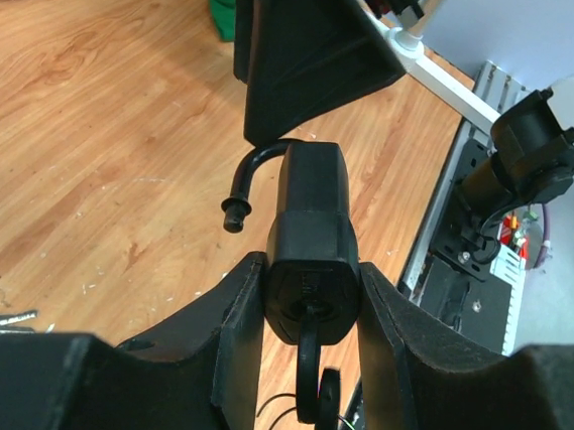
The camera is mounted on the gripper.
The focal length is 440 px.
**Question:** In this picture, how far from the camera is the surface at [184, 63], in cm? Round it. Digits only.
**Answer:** 45

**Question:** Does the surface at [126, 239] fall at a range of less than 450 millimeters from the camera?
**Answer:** Yep

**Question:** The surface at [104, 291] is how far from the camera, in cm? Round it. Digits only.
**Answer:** 32

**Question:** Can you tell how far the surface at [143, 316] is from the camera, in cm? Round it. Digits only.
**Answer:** 32

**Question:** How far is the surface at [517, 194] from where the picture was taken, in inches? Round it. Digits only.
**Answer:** 17

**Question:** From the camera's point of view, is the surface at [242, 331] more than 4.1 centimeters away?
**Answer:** Yep

